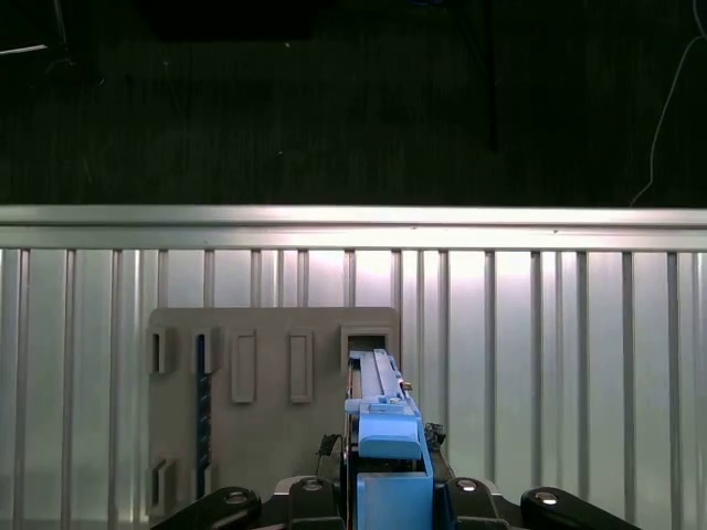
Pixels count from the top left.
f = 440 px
### How much distance separates the camera from pixel column 369, row 94?
117.3 centimetres

### How much distance separates the camera from pixel column 633, row 454?
36.8 centimetres

### How much distance separates the camera from pixel column 268, row 59?
117.9 centimetres

### How much distance separates the camera from pixel column 620, row 391?
36.9 centimetres

### How much distance separates the camera from pixel column 225, row 297?
36.7 centimetres

### How much distance separates the camera from pixel column 626, row 366?
37.0 centimetres

### For this image, is pixel column 339, row 202 less than 80 centimetres away from the camera? Answer yes or no.
no

